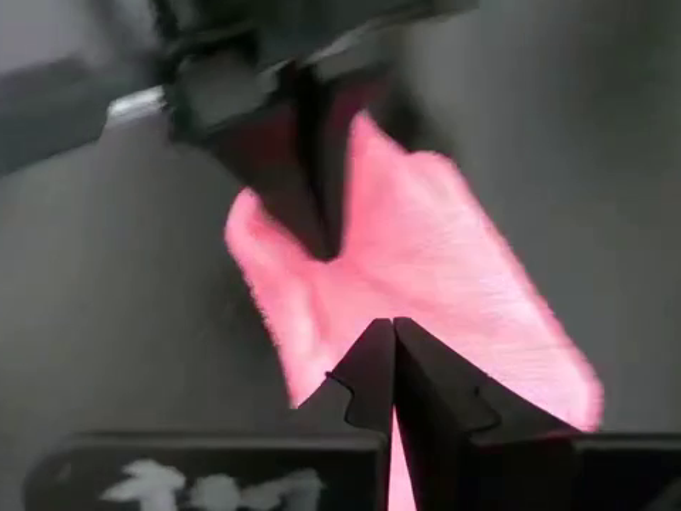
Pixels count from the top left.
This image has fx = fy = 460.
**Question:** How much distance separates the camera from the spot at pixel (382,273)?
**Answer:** 19.2 centimetres

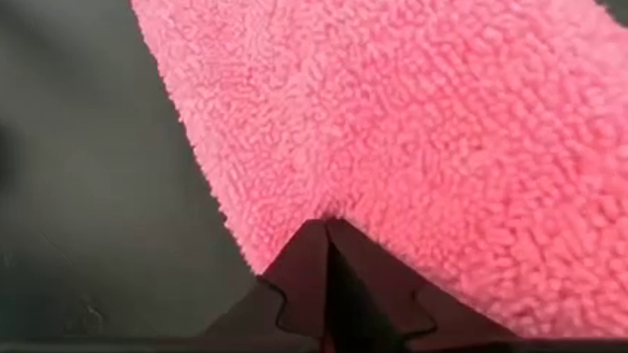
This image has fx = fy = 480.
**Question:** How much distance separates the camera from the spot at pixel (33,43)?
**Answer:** 19.7 centimetres

